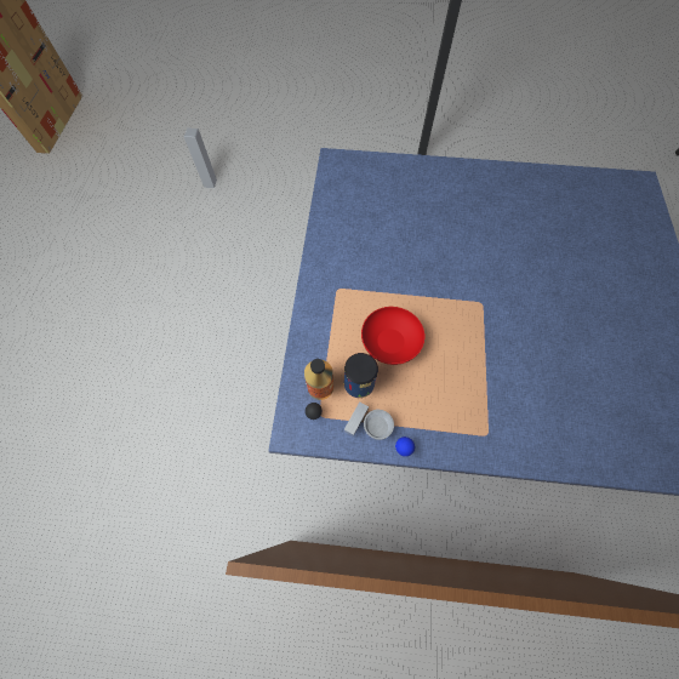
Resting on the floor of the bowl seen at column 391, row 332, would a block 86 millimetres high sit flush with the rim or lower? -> No
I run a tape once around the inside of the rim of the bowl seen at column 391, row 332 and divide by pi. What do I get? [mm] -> 151 millimetres
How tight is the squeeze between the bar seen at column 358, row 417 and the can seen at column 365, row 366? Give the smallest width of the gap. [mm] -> 14 millimetres
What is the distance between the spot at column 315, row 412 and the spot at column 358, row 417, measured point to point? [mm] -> 97 millimetres
